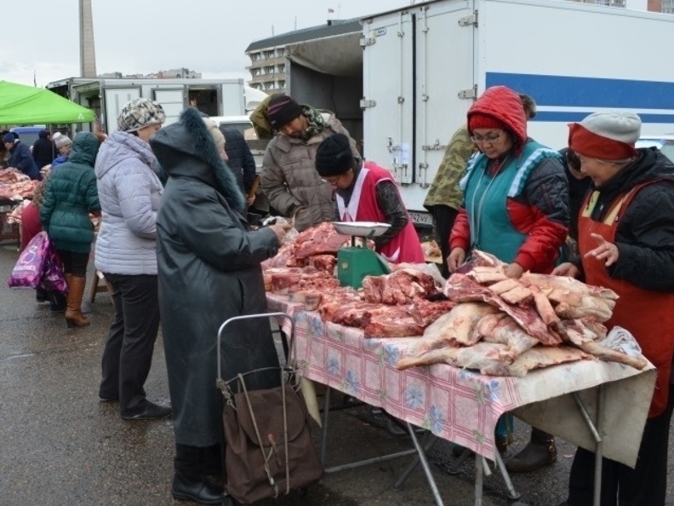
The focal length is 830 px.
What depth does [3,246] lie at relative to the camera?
49.9 ft

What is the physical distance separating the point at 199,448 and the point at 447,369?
166 cm

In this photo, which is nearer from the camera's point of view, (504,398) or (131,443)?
(504,398)

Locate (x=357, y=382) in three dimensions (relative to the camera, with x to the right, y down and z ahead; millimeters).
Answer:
(94, 589, 3777)

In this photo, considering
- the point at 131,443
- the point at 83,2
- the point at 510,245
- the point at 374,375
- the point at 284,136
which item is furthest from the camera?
the point at 83,2

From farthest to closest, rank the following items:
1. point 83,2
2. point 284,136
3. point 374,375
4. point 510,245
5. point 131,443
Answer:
point 83,2
point 284,136
point 131,443
point 510,245
point 374,375

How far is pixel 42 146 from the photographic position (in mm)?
18807

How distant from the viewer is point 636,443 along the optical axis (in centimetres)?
335

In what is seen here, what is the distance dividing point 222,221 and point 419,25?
584 centimetres

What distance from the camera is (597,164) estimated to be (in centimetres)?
340

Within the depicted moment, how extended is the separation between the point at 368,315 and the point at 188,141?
1218mm

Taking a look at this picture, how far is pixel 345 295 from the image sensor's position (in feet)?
13.8

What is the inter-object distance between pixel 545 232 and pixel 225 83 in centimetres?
1563

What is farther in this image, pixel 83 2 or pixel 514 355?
pixel 83 2

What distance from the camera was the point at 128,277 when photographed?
5347 millimetres

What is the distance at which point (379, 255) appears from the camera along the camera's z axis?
4.49 m

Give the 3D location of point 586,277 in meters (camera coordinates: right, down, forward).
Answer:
(1.06, 0.10, 3.56)

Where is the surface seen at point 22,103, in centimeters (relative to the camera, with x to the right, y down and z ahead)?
(-604, -287, 1575)

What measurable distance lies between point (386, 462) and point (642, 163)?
2.33 metres

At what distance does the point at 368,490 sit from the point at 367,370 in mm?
1064

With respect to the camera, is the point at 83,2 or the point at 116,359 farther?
the point at 83,2

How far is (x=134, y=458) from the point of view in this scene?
16.4 ft

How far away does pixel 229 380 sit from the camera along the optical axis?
4.00 meters
